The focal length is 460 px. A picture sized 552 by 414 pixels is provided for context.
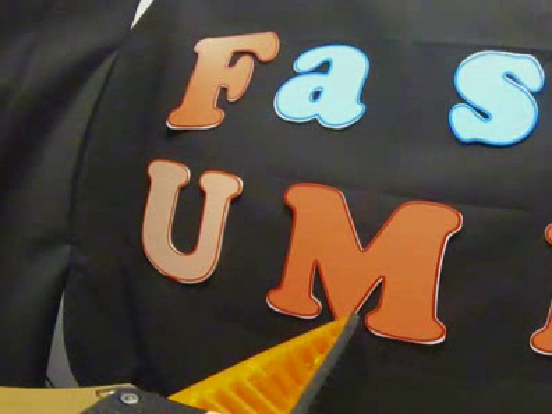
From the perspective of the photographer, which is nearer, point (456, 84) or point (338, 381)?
point (338, 381)

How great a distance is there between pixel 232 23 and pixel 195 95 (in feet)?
0.796

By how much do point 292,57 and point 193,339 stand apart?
2.422 feet

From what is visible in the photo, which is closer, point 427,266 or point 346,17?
point 427,266

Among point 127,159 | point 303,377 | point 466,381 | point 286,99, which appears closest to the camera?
point 303,377

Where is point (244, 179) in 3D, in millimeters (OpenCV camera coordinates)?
(-65, -62, 923)

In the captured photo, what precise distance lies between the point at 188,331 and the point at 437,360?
1.722 ft

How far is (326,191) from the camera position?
2.746 feet

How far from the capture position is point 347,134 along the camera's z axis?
0.844 meters

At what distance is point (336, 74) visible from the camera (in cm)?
88.6

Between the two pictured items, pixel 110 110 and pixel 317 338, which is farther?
pixel 110 110

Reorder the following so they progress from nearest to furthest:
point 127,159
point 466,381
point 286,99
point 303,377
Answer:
point 303,377, point 466,381, point 286,99, point 127,159

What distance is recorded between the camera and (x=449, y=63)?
78.8cm

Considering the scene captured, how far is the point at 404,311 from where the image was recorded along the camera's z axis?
0.747m

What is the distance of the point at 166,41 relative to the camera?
3.737 ft

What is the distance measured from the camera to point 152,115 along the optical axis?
3.576ft

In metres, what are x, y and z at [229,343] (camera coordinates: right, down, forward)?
(-0.123, 0.321, 0.902)

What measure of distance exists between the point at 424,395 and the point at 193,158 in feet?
2.353

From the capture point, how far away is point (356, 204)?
2.654ft

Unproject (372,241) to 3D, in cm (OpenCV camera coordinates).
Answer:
(17.1, 7.1, 78.7)

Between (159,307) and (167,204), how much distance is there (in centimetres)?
26.6

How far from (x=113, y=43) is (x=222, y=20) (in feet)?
1.149

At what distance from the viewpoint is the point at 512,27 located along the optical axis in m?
0.749
